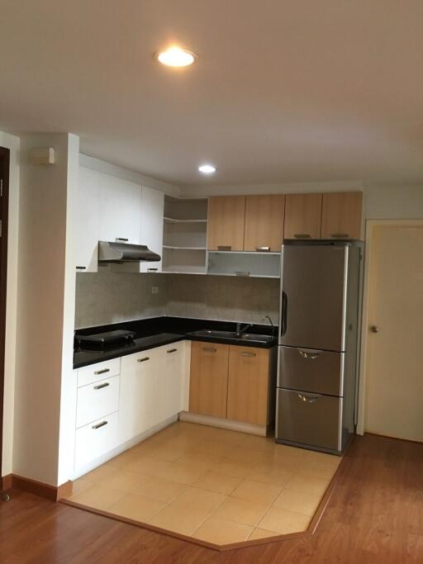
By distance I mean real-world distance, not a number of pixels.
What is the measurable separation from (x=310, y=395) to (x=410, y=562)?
1.70 meters

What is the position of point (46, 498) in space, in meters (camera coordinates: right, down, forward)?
(-1.07, 1.41, 3.16)

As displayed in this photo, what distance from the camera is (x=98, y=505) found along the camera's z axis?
3.07 metres

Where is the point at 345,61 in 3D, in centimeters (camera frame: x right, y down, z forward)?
(52, -85, 187)

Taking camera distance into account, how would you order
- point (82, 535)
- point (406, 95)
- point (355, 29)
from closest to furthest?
point (355, 29), point (406, 95), point (82, 535)

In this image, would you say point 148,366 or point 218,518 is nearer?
point 218,518

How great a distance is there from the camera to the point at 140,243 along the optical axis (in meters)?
4.36

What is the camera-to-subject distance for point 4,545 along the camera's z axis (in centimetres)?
264

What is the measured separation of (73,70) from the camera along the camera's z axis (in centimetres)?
208

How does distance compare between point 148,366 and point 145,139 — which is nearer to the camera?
point 145,139

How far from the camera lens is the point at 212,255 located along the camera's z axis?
5051 millimetres

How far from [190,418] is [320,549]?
226 cm

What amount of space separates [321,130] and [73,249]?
5.66ft

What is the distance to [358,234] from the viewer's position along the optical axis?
4270 millimetres

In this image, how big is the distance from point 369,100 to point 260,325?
300cm

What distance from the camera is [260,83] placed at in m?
2.14

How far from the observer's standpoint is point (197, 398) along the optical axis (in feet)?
15.4

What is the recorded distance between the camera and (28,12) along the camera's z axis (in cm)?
161

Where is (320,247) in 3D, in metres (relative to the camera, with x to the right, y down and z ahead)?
(0.92, -0.29, 4.09)

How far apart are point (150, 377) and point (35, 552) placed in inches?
70.6

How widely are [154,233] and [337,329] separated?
1878 millimetres

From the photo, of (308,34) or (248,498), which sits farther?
(248,498)

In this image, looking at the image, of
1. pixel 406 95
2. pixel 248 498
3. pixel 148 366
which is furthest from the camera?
pixel 148 366
